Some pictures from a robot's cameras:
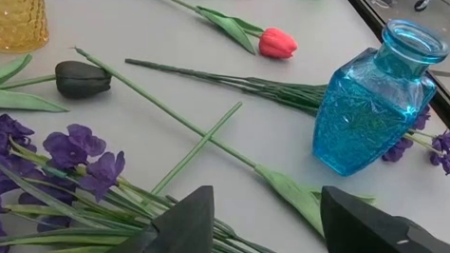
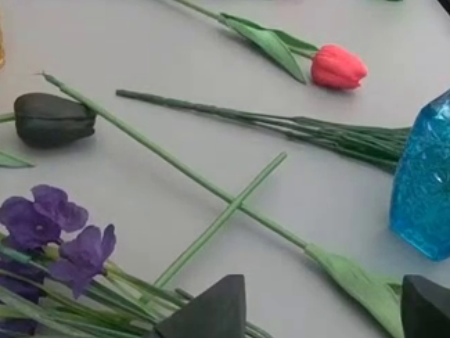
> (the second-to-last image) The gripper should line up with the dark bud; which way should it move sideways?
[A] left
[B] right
A
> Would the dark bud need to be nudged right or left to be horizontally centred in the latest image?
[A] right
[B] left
A
